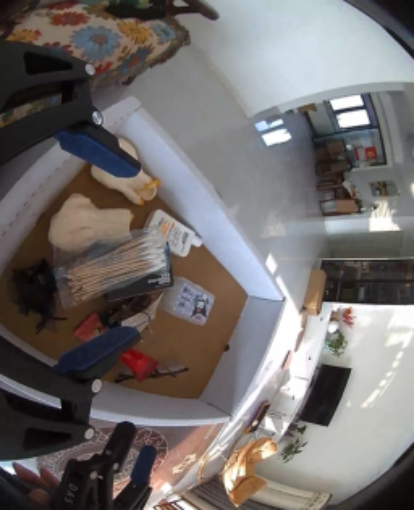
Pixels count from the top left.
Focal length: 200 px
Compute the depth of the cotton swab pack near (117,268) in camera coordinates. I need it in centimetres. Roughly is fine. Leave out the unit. 20
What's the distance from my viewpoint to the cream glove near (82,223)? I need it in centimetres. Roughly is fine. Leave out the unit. 18
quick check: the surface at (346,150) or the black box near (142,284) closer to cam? black box near (142,284)
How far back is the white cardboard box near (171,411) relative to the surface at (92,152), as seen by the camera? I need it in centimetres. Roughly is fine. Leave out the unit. 15
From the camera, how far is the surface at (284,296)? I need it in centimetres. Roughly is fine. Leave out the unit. 39
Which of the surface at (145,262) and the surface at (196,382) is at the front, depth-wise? surface at (145,262)
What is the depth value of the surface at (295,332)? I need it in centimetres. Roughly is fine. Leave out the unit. 217
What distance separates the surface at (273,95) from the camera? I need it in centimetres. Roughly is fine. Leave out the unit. 115
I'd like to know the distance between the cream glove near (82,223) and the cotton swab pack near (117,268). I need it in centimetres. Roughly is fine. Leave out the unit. 6
